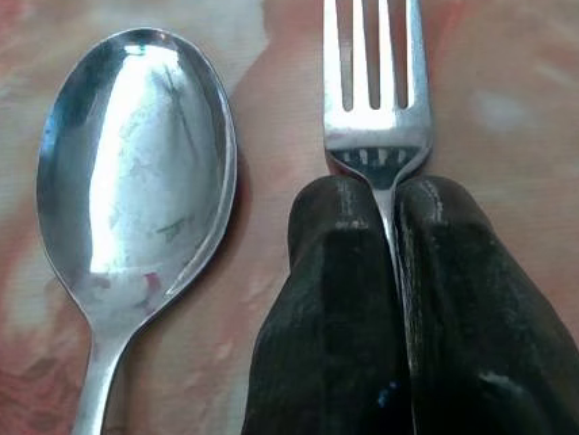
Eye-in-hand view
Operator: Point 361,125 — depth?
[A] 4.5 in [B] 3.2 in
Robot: A
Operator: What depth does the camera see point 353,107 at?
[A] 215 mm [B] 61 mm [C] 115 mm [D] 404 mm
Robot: C
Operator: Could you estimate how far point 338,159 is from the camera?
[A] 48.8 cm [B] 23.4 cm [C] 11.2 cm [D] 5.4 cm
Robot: C
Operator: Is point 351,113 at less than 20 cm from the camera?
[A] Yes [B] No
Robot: A
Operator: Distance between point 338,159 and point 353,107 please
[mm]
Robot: 12 mm.
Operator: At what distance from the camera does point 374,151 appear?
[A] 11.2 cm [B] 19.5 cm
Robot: A
